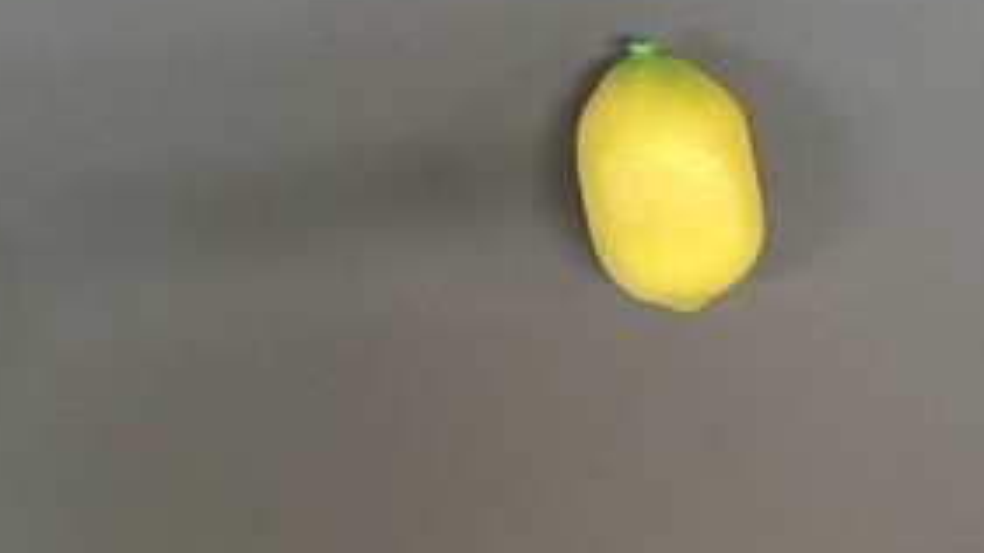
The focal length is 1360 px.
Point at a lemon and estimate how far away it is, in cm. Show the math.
Location: (667, 166)
Endpoints: (641, 44), (694, 308)
Span in pixels = √((694 − 641)² + (308 − 44)²) = 269 px
True span ≈ 9.0 cm
Depth = focal length × true span ÷ span in pixels = 1360 × 9.0 ÷ 269 = 45.5 cm
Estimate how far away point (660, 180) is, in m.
0.43
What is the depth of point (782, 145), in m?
0.49
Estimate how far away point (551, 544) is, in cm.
53.9
